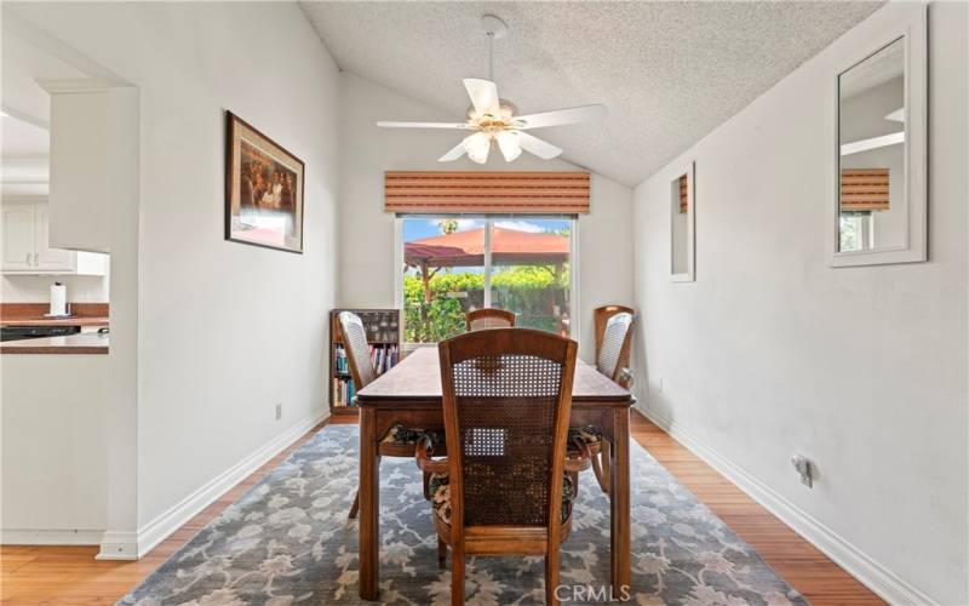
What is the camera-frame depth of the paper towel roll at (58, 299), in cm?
466.4
